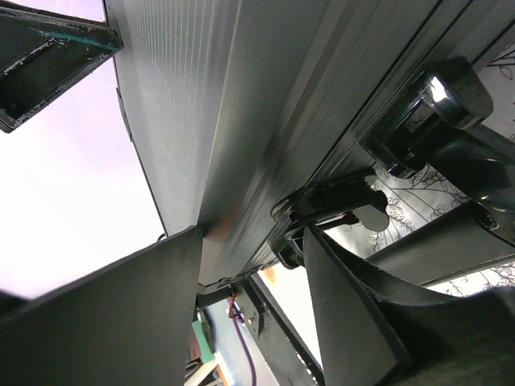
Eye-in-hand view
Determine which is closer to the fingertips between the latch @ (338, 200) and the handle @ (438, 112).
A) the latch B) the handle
A
